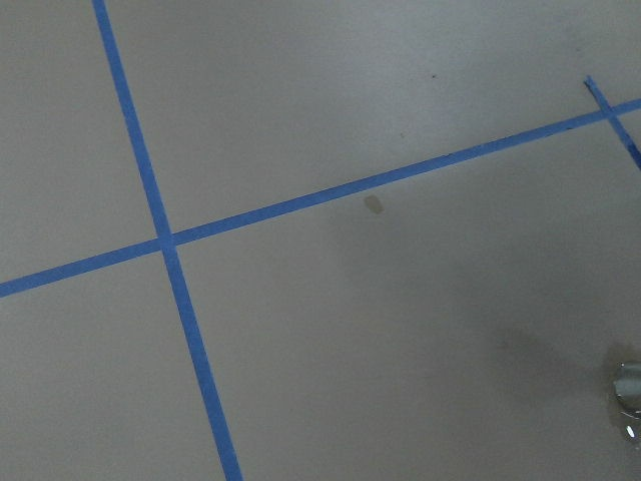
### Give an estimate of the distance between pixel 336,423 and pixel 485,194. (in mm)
214 millimeters

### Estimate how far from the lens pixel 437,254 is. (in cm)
36.0 centimeters

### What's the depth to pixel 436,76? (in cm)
41.7 centimeters

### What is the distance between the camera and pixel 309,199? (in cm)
36.4 centimeters

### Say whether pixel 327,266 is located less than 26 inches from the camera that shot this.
yes

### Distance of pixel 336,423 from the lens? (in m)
0.311 meters

